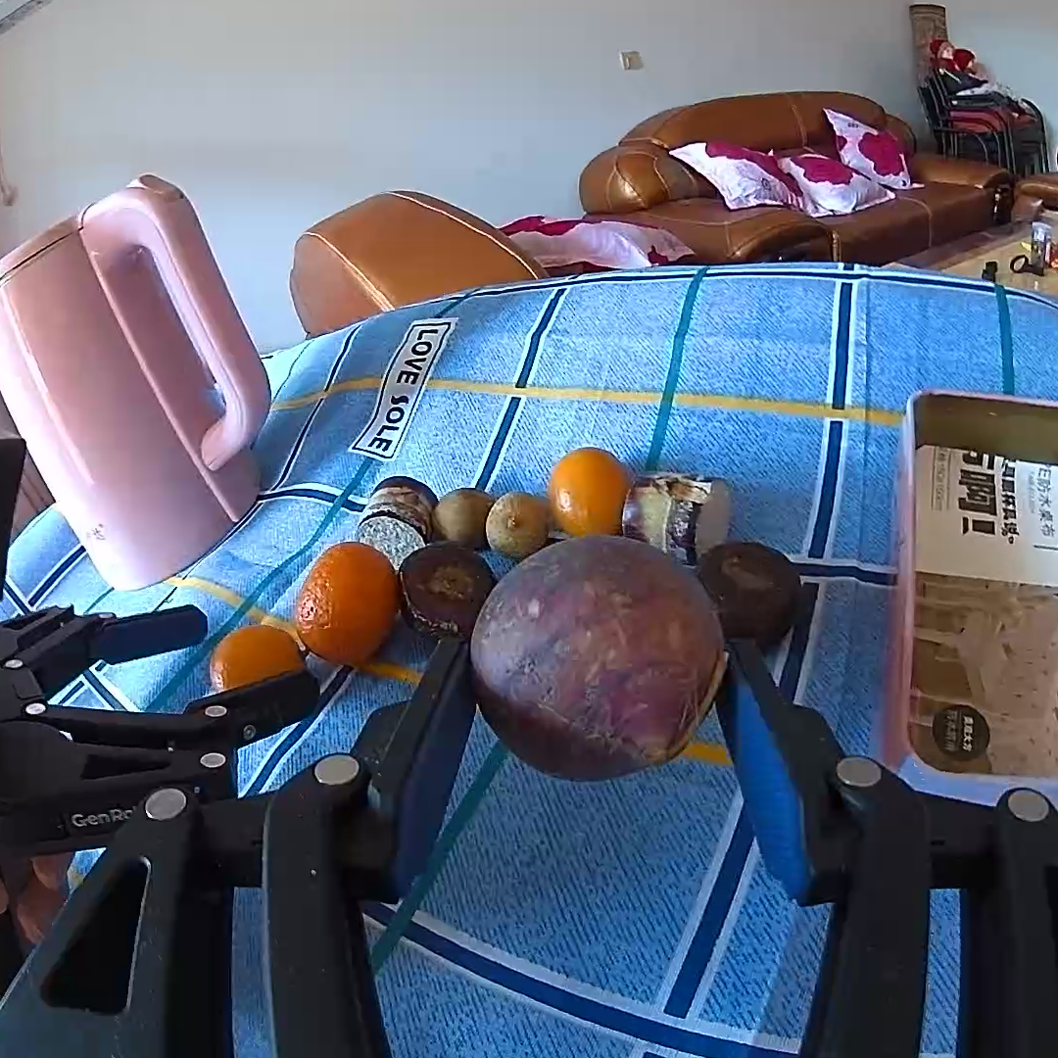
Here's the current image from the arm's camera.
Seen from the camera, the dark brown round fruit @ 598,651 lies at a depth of 10 cm.
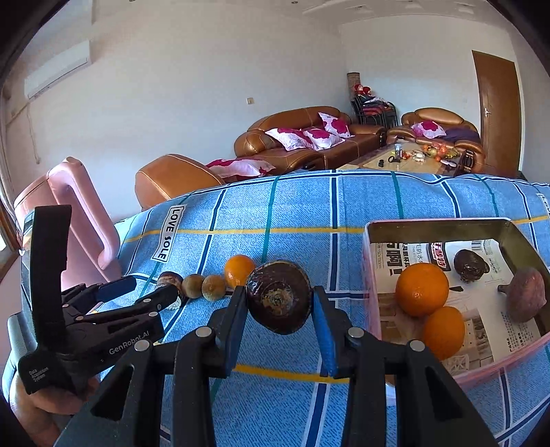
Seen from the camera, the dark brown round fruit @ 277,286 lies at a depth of 11 cm.
